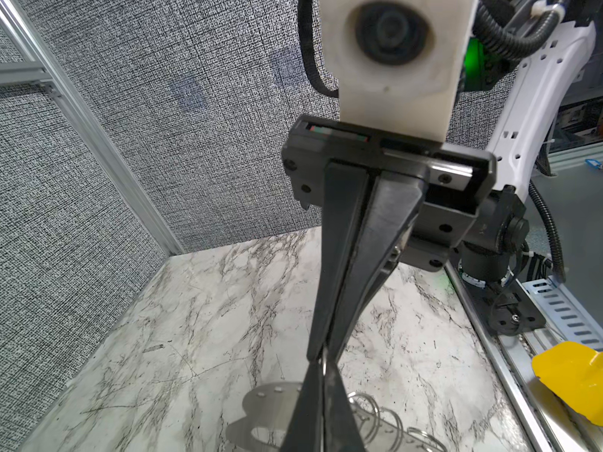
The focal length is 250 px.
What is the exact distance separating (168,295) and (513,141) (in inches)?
27.76

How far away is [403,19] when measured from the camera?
0.207 ft

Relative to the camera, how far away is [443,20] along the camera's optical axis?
0.194 ft

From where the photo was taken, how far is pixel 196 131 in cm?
64.4

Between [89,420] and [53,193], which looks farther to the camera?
[53,193]

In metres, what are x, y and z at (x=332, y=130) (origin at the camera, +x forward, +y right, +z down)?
(0.127, 0.016, -0.045)

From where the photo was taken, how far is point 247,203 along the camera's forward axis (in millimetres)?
734

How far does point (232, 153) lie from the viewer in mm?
662

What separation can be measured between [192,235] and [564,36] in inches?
34.10

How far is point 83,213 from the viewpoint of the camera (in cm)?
62.8

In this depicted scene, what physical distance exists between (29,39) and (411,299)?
88.0cm

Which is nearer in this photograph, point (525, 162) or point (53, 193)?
point (525, 162)

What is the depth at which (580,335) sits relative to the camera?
0.283 metres

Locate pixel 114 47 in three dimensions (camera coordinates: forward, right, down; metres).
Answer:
(0.571, -0.388, -0.349)

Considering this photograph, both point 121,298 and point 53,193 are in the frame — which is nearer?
point 53,193

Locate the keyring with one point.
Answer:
[266, 406]

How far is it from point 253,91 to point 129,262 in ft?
1.714

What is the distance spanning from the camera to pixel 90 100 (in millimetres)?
637
